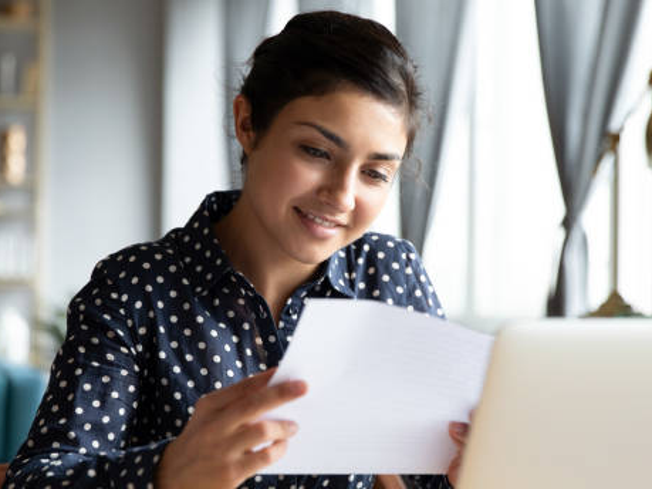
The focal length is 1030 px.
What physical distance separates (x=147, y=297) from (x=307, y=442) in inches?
16.0

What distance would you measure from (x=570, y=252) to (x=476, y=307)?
49.3 inches

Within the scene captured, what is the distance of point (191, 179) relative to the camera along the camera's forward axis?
6.30m

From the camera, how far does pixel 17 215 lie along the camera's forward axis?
244 inches

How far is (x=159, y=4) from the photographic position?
6.50m

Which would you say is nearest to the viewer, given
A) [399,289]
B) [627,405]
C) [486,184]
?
[627,405]

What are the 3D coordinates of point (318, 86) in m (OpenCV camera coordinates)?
(-0.01, -0.18, 1.20)

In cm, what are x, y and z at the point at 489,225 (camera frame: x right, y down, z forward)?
(65, -8, 409)

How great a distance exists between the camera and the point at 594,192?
3258mm

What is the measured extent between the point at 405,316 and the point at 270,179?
46 centimetres

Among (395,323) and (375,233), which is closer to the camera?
(395,323)

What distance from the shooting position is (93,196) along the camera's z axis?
20.9ft

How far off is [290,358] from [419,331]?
4.1 inches

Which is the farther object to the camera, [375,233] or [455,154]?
[455,154]

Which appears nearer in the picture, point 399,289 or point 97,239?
point 399,289

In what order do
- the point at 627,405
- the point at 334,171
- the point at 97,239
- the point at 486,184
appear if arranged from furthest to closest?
1. the point at 97,239
2. the point at 486,184
3. the point at 334,171
4. the point at 627,405

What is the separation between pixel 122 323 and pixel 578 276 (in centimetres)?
198

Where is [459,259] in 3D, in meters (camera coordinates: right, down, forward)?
(0.55, 0.06, 4.24)

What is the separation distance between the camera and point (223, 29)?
599 centimetres

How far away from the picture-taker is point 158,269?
1271 millimetres

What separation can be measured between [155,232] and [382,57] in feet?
17.7

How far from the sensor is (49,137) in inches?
249

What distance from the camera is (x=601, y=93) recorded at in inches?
115
